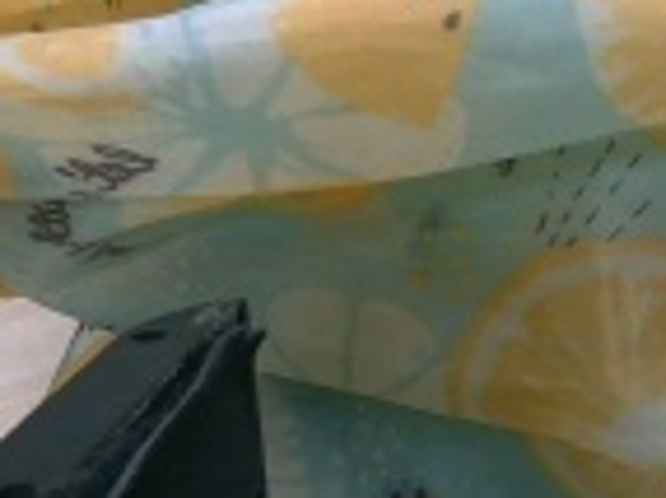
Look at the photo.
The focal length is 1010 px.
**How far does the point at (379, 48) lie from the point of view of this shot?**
86 mm

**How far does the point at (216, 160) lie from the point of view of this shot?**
92 mm

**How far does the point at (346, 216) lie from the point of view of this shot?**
114 mm

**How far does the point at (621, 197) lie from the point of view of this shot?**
121 mm

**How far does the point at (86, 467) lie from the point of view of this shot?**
74 mm

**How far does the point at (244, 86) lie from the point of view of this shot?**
88 mm

